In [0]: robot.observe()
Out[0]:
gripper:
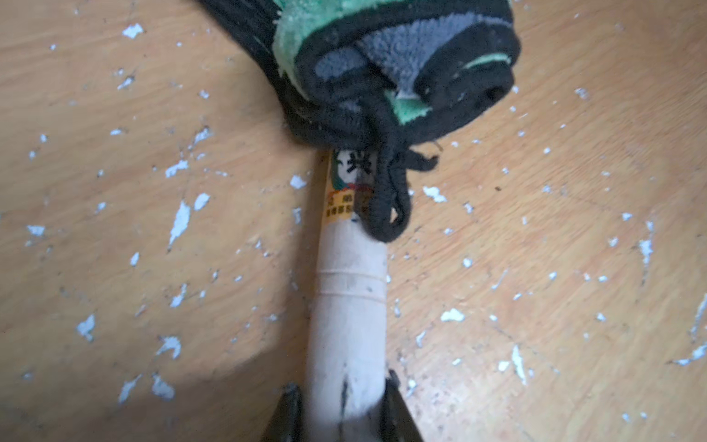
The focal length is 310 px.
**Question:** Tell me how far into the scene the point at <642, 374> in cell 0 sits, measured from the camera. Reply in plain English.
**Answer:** Around 14.6 centimeters.

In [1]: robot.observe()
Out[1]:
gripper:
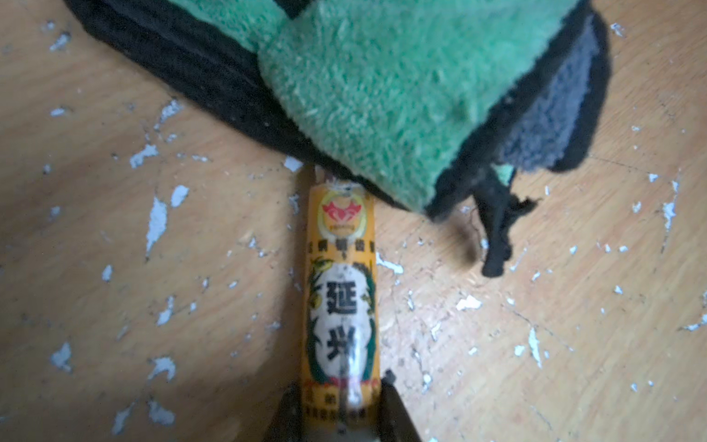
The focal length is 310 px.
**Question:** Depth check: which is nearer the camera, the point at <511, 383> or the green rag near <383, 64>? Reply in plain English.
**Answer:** Should be the green rag near <383, 64>.

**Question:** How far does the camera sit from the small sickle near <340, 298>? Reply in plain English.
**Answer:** Approximately 8.2 centimeters.

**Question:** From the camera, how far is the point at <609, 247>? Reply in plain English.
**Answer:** I'd estimate 14.5 centimeters.

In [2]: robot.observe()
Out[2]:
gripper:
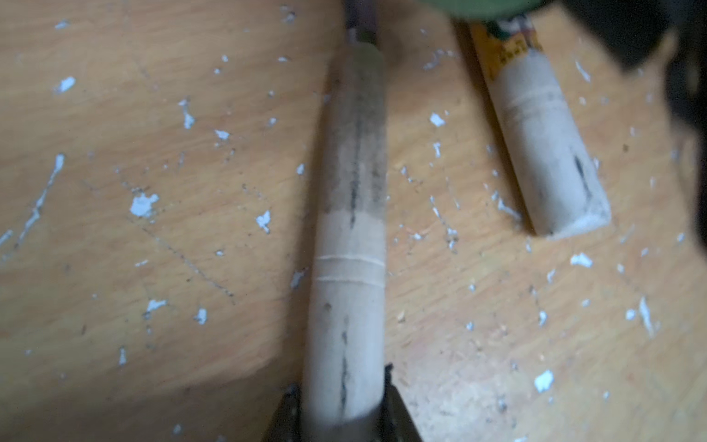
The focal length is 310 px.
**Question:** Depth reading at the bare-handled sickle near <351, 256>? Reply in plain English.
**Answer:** About 9.2 centimeters.

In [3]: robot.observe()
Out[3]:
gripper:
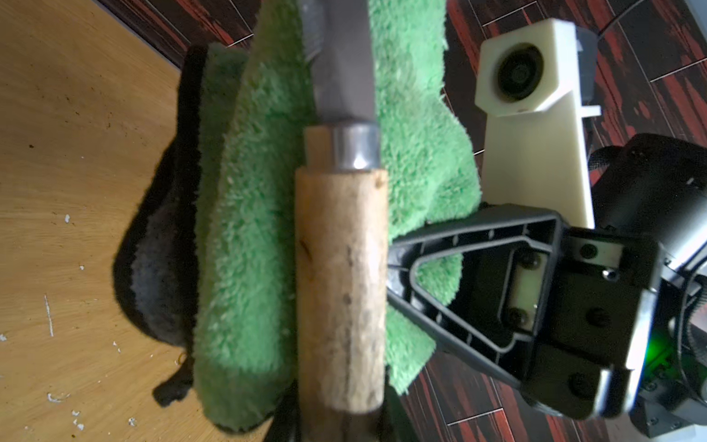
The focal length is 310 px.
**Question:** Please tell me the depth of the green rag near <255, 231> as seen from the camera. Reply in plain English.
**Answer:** Estimated at 7.3 centimeters.

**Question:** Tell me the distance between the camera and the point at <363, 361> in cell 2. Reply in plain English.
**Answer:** 8.5 centimeters, roughly.

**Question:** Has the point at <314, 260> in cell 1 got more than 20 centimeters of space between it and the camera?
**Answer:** Nope

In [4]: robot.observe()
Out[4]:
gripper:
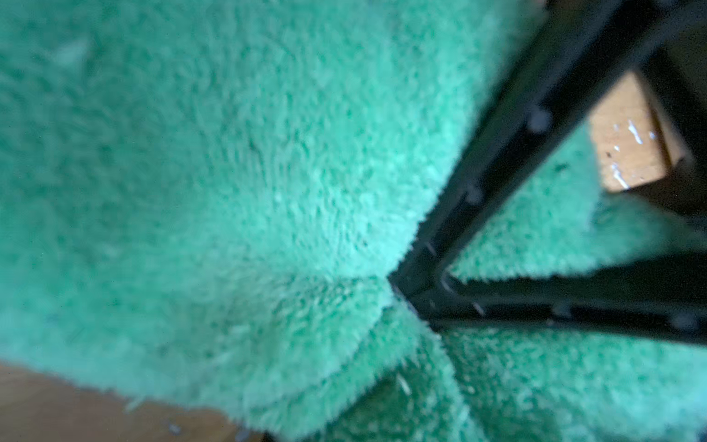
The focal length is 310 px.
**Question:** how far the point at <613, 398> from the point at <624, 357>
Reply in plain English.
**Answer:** That's roughly 0.8 centimeters.

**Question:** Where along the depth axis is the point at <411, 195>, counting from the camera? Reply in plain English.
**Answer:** Close to 5.7 centimeters.

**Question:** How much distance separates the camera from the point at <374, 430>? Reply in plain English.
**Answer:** Maybe 5.5 centimeters.

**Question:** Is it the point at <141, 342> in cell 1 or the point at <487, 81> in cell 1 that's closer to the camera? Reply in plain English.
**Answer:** Looks like the point at <487, 81> in cell 1.

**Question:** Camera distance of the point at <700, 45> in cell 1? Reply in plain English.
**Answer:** I'd estimate 18.2 centimeters.

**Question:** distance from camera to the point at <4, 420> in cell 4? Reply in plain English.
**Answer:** About 7.3 centimeters.

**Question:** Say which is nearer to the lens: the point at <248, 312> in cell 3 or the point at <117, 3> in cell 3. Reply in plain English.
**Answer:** The point at <248, 312> in cell 3, it seems.

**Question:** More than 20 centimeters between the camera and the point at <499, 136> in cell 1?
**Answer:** Nope

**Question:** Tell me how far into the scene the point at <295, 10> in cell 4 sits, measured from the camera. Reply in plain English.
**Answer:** 4.7 centimeters from the camera.

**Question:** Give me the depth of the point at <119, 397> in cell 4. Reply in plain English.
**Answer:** 8.1 centimeters.

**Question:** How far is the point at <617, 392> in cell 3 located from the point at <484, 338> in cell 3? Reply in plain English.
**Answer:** 5.0 centimeters or so.

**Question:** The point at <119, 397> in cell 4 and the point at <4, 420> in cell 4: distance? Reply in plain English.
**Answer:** That's roughly 2.5 centimeters.

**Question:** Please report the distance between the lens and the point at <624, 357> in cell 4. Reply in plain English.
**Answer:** It's 6.3 centimeters away.

